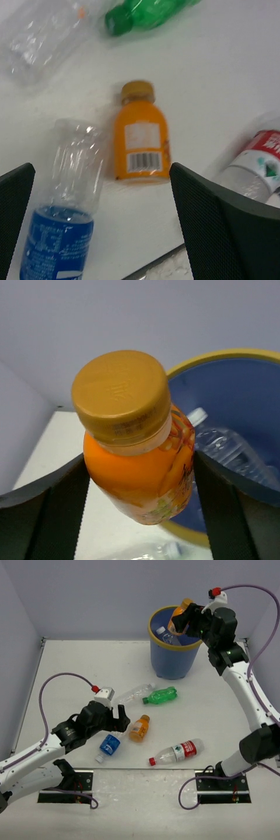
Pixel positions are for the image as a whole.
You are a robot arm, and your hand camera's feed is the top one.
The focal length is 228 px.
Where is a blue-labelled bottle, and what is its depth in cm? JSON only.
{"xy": [64, 221], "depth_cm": 20.5}
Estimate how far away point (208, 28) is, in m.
0.35
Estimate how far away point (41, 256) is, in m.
0.20
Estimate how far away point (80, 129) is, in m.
0.27
